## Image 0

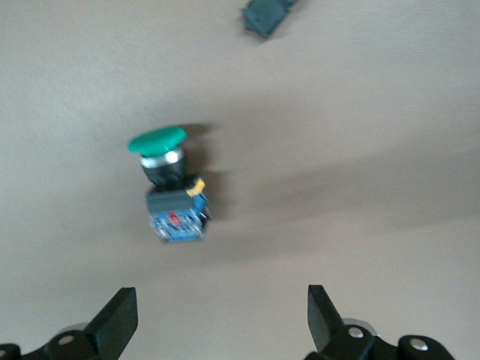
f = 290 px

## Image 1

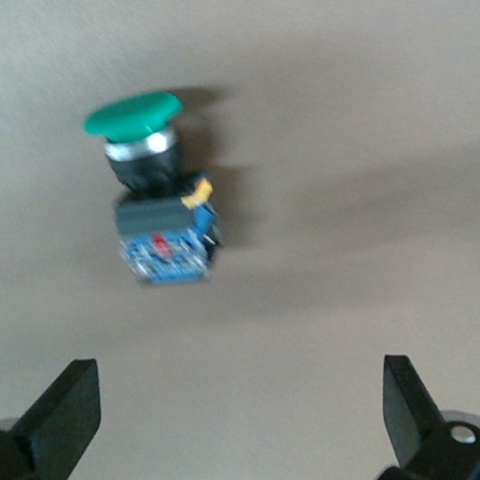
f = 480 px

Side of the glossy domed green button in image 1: left.
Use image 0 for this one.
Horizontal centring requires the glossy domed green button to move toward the right.
